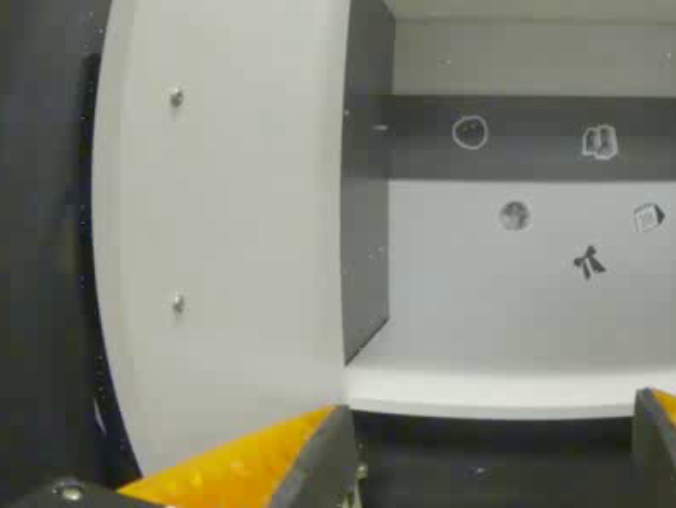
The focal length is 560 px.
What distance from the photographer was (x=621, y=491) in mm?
491

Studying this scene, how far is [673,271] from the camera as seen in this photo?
0.547m

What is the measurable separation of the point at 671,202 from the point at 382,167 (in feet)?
1.087

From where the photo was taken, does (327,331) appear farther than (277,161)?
Yes

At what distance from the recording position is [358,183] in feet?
1.655

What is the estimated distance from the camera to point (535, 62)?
54.7 centimetres

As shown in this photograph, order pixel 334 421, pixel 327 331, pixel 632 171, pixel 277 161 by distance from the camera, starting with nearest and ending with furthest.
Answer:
pixel 334 421
pixel 277 161
pixel 327 331
pixel 632 171

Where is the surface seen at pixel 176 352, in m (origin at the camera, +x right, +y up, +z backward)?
(-0.074, -0.052, -0.237)

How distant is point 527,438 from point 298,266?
1.477ft

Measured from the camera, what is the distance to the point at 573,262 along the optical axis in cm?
57.7

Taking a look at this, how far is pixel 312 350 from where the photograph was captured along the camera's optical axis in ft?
1.266

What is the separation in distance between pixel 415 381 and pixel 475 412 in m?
0.068

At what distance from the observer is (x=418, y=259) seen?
62.3 cm

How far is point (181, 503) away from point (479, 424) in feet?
1.965

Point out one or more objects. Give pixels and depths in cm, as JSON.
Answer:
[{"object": "open shoe cabinet", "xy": [582, 381], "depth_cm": 42.8}]

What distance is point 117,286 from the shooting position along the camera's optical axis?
20.2 centimetres

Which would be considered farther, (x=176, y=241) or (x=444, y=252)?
(x=444, y=252)

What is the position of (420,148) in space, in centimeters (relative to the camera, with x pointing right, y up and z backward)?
(9.2, 13.3, -59.9)
